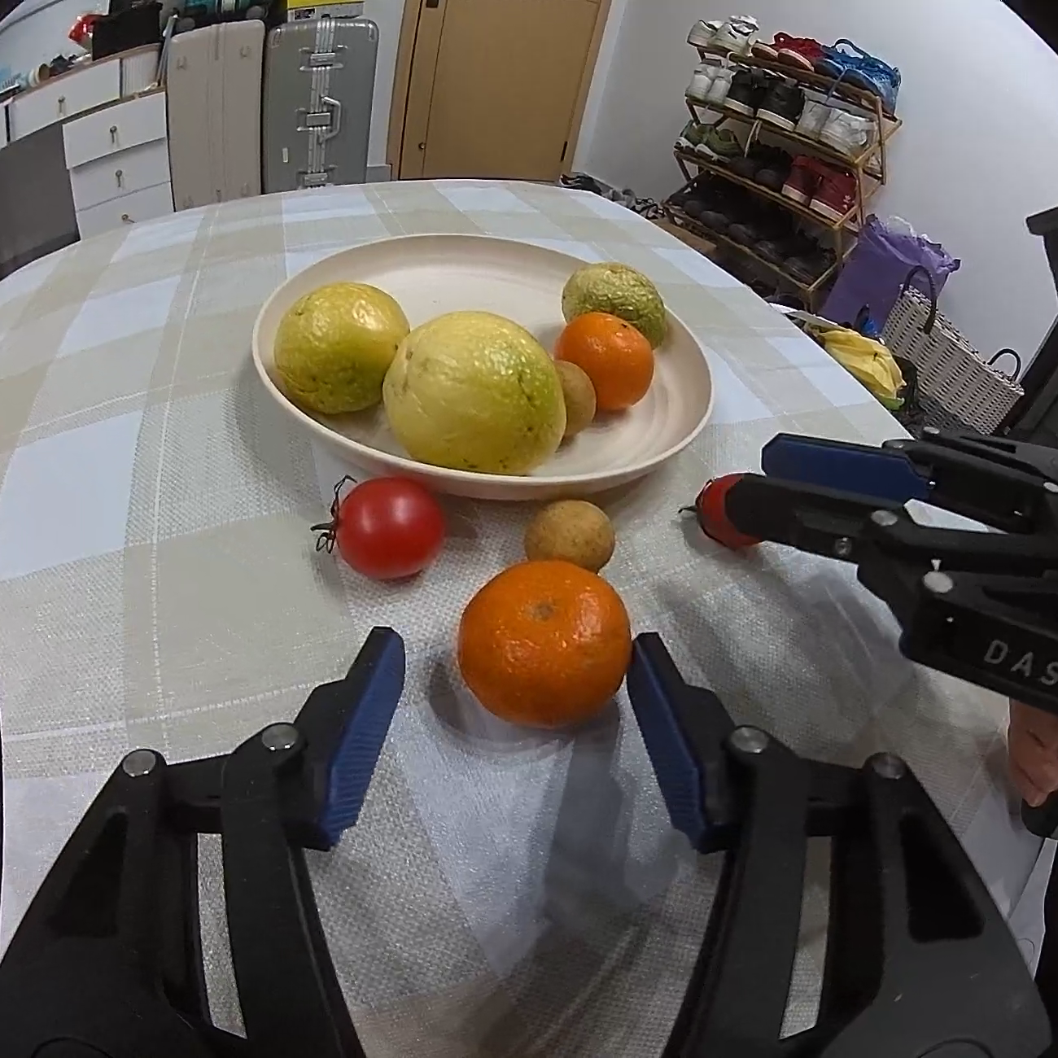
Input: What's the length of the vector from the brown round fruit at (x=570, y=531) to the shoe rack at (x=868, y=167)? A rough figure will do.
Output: 160 cm
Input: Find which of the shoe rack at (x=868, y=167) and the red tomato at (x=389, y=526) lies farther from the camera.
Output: the shoe rack
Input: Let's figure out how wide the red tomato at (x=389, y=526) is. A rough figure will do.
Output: 3 cm
